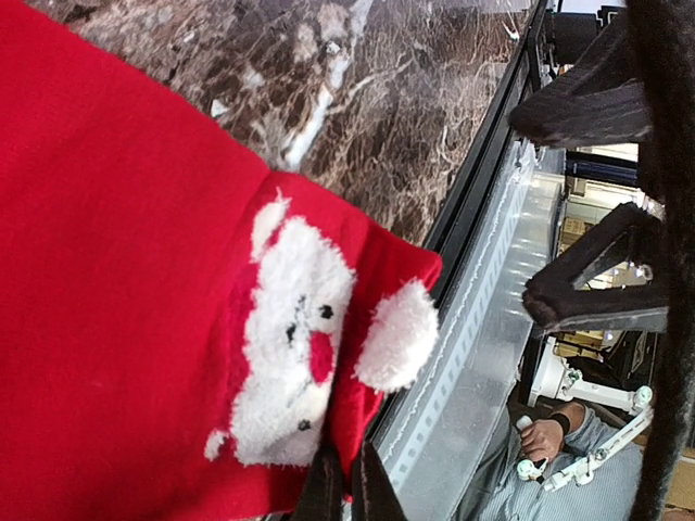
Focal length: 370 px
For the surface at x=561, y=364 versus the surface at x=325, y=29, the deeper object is the surface at x=561, y=364.
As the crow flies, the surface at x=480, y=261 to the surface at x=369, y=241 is 5 in.
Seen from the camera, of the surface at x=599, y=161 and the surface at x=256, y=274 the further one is the surface at x=599, y=161.
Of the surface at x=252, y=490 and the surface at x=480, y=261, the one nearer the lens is the surface at x=252, y=490.
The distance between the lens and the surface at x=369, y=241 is 4 in.
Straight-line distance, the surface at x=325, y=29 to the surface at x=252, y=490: 5 in.
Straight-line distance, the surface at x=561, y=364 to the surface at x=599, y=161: 20 in.
